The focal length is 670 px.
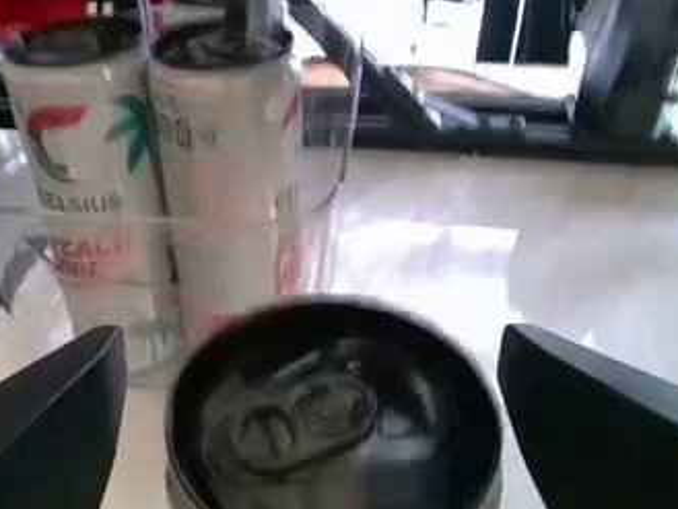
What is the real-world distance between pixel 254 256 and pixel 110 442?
166mm

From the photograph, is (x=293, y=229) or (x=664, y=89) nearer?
(x=293, y=229)

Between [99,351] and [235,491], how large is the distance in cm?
3.0

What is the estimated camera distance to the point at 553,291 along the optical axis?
38.5 cm

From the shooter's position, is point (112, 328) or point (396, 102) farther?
point (396, 102)

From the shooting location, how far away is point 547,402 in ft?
0.31

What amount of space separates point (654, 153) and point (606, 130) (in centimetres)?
3.4

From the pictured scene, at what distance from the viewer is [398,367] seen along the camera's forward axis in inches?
4.48

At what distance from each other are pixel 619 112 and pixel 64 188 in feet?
1.25

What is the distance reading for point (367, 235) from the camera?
421mm

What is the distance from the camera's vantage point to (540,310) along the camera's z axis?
0.37 metres

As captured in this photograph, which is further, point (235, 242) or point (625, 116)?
point (625, 116)

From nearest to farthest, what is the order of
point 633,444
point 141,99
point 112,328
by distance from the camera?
1. point 633,444
2. point 112,328
3. point 141,99

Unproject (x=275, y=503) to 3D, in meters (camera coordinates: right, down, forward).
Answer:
(-0.010, 0.037, 0.099)

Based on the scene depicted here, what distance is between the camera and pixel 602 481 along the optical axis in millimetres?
85

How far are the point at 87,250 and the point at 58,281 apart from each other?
3.2 cm

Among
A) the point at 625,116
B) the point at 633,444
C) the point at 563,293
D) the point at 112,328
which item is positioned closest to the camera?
the point at 633,444

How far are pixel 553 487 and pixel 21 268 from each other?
9.97 inches

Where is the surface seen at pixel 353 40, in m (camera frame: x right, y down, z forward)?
(0.009, -0.146, 0.454)

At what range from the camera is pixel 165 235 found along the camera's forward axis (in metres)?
0.26

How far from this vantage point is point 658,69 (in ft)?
1.50

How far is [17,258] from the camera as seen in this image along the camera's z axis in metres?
0.28

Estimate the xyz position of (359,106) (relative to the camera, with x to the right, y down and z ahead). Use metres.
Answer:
(0.014, -0.110, 0.497)
